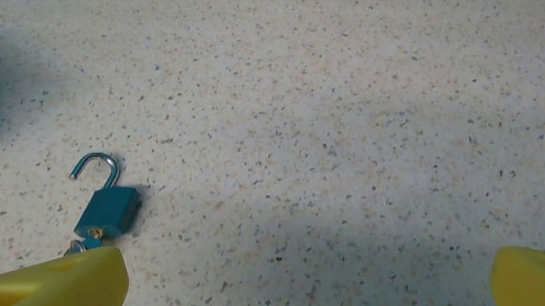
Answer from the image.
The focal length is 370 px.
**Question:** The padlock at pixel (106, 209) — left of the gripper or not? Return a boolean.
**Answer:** True

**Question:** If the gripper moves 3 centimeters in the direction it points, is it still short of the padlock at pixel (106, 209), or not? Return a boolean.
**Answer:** True

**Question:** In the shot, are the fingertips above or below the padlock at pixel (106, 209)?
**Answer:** Below

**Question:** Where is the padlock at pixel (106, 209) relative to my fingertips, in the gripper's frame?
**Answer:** Left: 9.9 centimeters; down: 4.4 centimeters; forward: 7.7 centimeters

